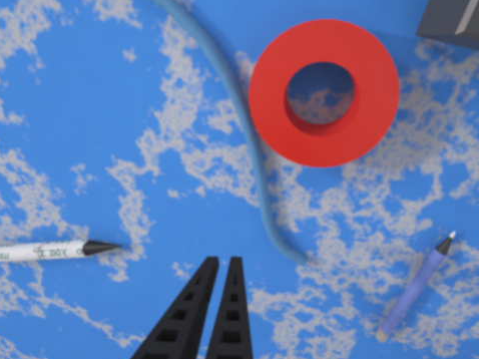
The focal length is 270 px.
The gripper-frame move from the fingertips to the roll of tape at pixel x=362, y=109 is 5.9 cm to the right, 6.5 cm up and 2.1 cm forward.
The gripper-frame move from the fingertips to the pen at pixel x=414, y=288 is 10.6 cm to the right, 4.7 cm down and 2.5 cm forward.
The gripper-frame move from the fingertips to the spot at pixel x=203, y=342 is 3.7 cm to the left, 13.7 cm down and 4.2 cm forward.
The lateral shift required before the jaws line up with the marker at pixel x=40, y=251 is 14.0 cm to the left.
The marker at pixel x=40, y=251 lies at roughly 18.5 cm from the camera.
